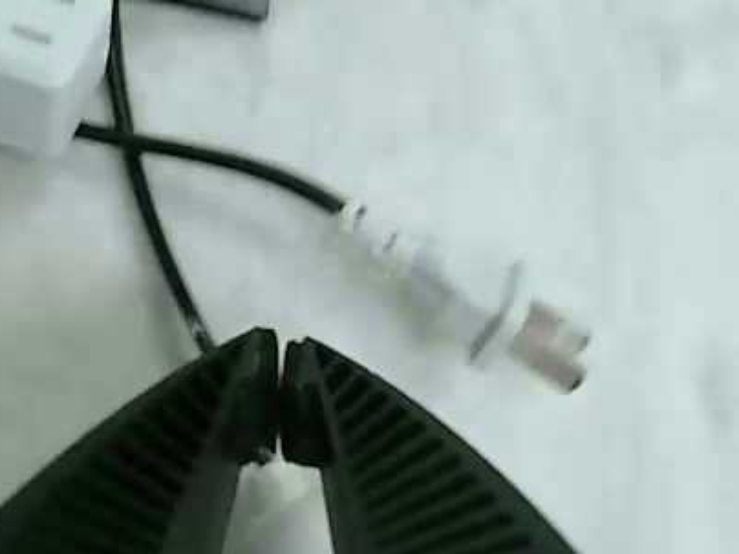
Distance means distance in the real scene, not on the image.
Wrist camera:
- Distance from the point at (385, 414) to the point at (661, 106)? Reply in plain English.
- Straight-line distance, the point at (661, 106) to the point at (385, 414): 107 mm.
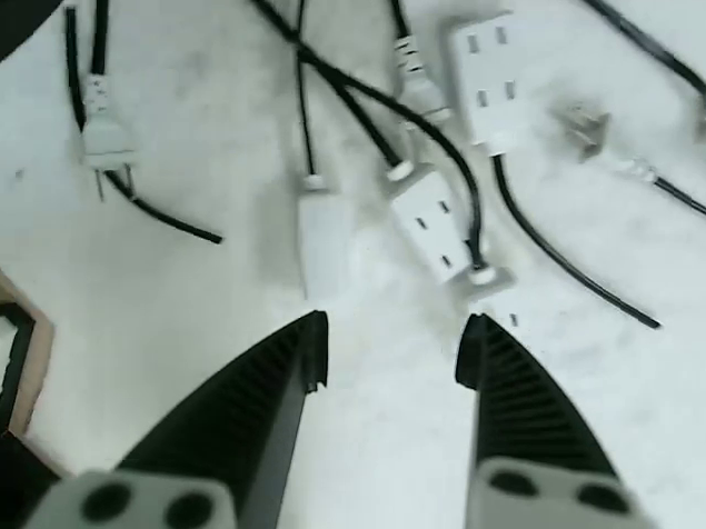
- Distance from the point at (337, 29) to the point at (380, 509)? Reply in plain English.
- Straight-line distance, the point at (380, 509) to the point at (337, 29): 242 mm.
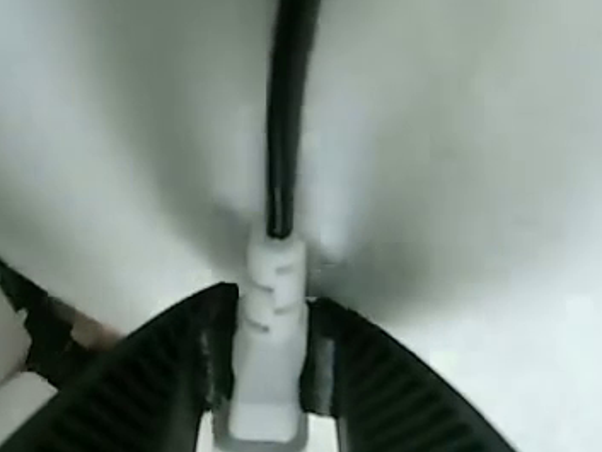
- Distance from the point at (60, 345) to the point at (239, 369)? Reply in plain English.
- Straight-line distance, the point at (239, 369) to the point at (60, 345): 81 mm.
